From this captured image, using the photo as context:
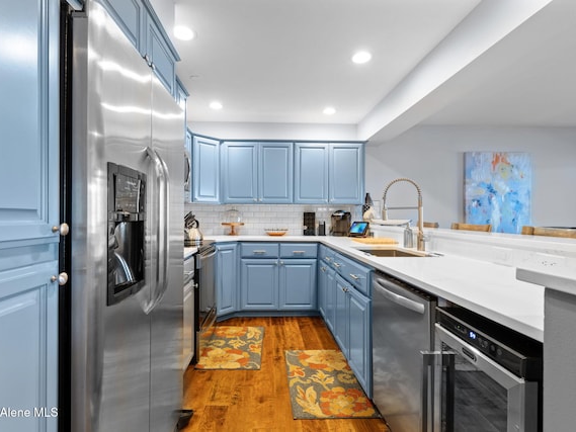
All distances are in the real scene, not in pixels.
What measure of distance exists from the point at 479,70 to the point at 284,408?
2571 millimetres

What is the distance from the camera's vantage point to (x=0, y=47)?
61 cm

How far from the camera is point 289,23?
226 cm

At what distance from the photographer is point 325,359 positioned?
8.78ft

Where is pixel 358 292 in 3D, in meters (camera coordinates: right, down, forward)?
(0.48, 0.53, 2.21)

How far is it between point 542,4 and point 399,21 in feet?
2.91

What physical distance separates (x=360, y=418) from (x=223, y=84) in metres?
3.11

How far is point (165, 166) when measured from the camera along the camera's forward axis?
4.08 ft

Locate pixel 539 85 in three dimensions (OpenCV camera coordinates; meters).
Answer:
(2.69, -1.40, 3.54)

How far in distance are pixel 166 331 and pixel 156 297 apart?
0.96ft

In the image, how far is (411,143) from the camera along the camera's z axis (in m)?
4.94

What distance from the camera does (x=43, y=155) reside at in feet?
2.40

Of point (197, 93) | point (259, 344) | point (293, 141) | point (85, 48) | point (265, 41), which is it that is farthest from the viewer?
point (293, 141)

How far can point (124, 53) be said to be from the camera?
986 mm

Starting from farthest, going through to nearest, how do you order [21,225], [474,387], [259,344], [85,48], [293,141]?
1. [293,141]
2. [259,344]
3. [474,387]
4. [85,48]
5. [21,225]

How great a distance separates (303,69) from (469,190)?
3.40 m

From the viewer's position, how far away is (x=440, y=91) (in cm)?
263

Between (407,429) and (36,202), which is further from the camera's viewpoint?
(407,429)

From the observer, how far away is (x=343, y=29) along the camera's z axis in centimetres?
234

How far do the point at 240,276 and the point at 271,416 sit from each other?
6.77 ft

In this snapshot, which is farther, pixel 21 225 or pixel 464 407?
pixel 464 407

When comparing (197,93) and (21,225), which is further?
(197,93)

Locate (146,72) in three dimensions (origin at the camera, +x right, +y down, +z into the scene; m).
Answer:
(-0.53, -0.53, 1.18)
